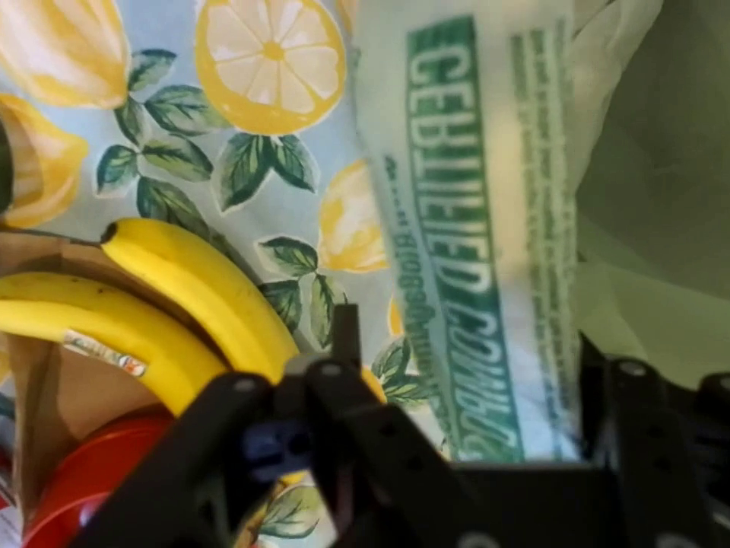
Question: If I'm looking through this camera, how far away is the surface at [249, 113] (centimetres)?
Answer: Depth: 29.3 centimetres.

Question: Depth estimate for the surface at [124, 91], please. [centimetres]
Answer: I'd estimate 27.9 centimetres.

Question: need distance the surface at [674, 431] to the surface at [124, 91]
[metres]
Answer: They're about 0.279 metres apart.

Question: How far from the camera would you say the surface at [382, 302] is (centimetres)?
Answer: Approximately 33.6 centimetres.

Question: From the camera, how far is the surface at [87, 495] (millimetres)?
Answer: Roughly 261 millimetres from the viewpoint.

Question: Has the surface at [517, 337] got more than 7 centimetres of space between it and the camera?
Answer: yes

